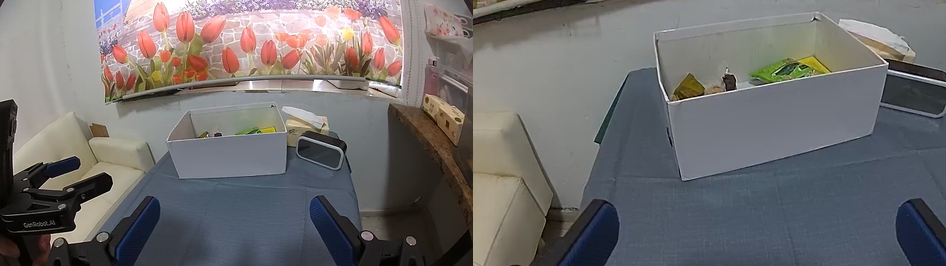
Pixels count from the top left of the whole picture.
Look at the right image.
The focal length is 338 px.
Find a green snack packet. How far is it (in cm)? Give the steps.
Location: (786, 70)
Opposite edges: (750, 75), (809, 65)
Apparent size = √((809 - 750)² + (75 - 65)²) = 60 px
Physical size ≈ 9.9 cm
Distance = focal length × physical size / apparent size = 338 × 9.9 / 60 = 55.8 cm
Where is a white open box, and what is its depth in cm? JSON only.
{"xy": [777, 120], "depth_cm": 40.1}
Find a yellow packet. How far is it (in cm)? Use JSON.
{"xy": [687, 87], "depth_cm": 51.4}
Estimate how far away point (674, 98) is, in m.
0.506
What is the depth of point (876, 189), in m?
0.397
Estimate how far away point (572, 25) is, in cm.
63.9
